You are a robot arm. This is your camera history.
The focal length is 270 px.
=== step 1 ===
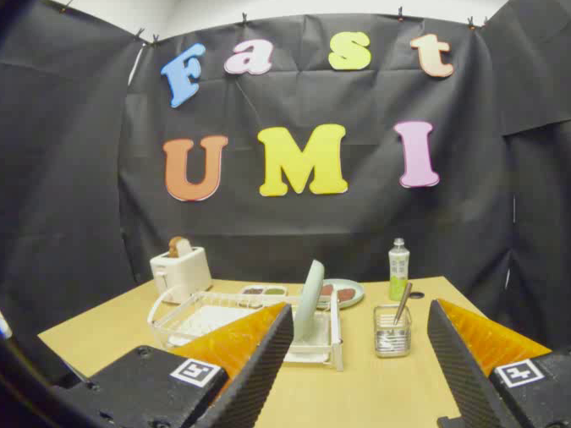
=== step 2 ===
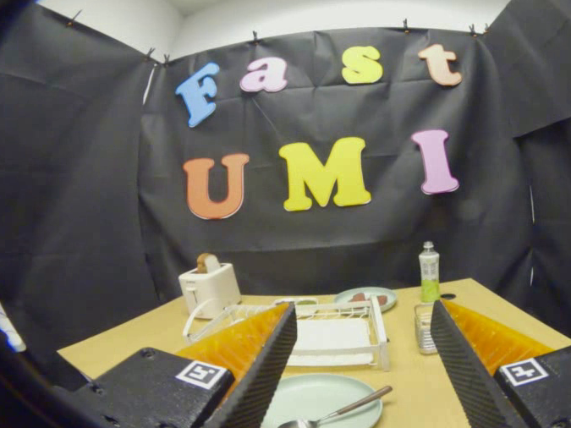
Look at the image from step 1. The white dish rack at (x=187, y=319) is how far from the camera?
662 millimetres or so.
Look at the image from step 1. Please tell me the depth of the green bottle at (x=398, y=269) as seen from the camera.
The depth is 723 millimetres.
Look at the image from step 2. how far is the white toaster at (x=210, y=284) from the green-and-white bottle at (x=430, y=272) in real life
Just about 659 millimetres.
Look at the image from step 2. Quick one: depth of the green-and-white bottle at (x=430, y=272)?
Estimated at 696 millimetres.
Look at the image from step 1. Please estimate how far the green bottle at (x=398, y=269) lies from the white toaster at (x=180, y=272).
It comes to 664 millimetres.
